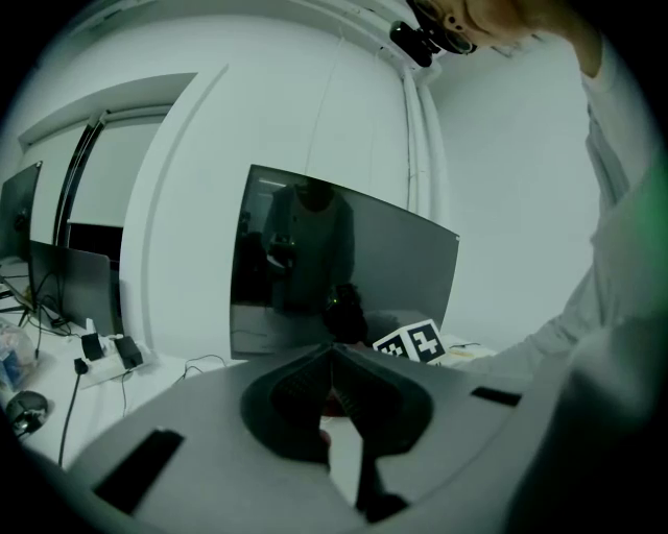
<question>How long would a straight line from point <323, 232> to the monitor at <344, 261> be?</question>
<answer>7.2 centimeters</answer>
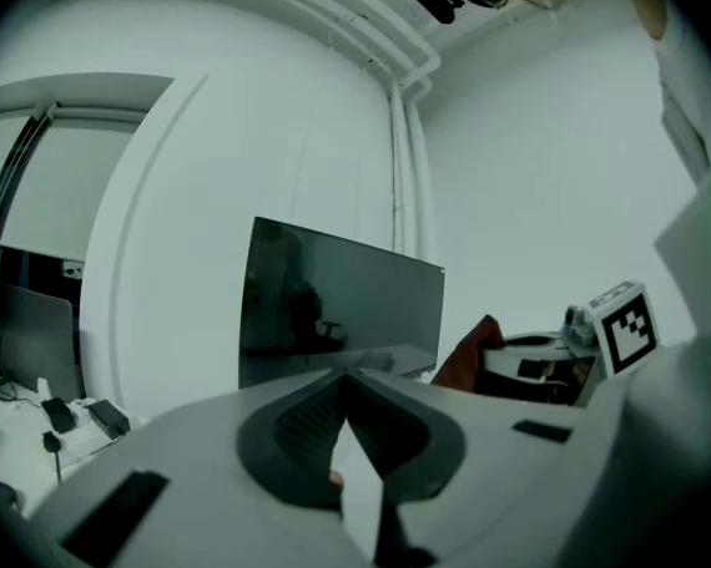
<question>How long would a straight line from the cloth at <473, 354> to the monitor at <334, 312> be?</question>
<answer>27.6 centimeters</answer>
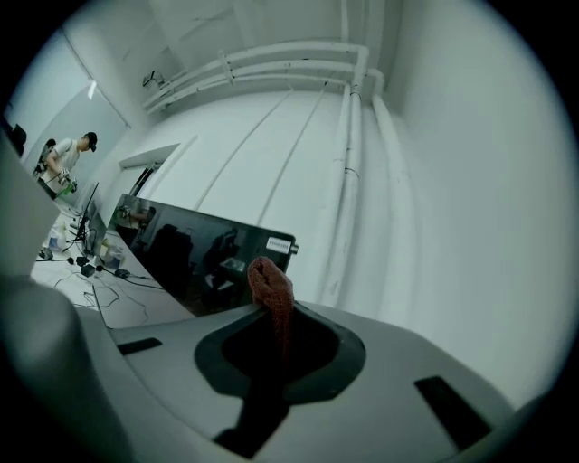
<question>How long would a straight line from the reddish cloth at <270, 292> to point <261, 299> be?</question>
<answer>1.0 centimeters</answer>
